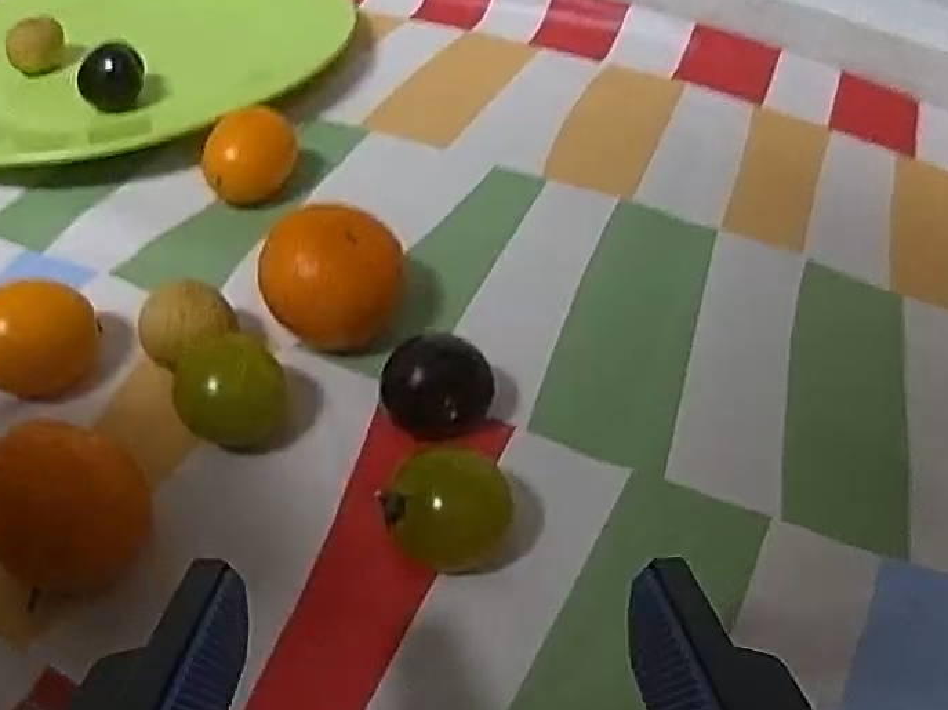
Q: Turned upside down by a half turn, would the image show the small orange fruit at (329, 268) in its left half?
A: no
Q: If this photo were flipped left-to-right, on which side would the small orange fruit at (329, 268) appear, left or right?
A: right
